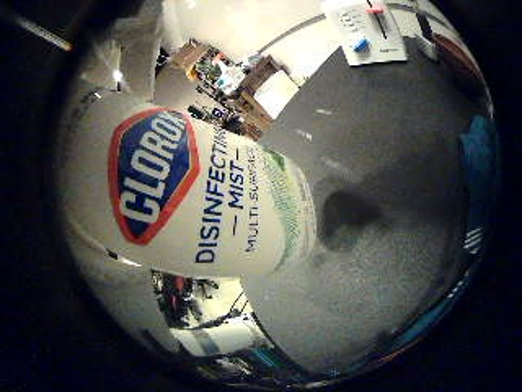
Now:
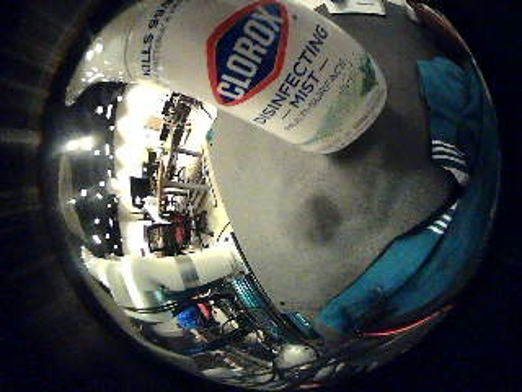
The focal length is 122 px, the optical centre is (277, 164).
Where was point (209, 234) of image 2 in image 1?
[214, 286]
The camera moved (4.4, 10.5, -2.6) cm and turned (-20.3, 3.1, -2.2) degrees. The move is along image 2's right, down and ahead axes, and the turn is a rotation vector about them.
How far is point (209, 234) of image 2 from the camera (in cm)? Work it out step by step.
Match in image 1: (214, 286)
Lens distortion: too large to triangulate
Depth by eye ≈ 161.7 cm
